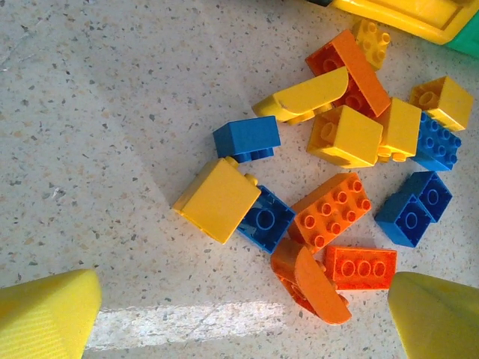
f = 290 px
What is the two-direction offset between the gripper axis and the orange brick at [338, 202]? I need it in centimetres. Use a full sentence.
In the gripper's frame, pointing the fingers straight at the orange brick at [338, 202] calls for a shift of 6.6 cm to the right and 3.5 cm down.
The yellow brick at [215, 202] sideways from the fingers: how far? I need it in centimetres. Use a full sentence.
The horizontal offset in the image from the tool tip to the yellow brick at [215, 202] is 1.6 cm to the left.
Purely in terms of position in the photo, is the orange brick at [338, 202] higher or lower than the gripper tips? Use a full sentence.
The orange brick at [338, 202] is higher in the photo.
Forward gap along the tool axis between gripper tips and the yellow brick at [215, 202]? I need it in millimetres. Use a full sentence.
The axial distance from the jaws to the yellow brick at [215, 202] is 71 mm.
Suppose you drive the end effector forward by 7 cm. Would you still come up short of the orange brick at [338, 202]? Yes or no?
Yes
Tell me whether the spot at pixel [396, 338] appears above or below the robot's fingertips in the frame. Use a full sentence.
The spot at pixel [396, 338] appears below the robot's fingertips in the frame.
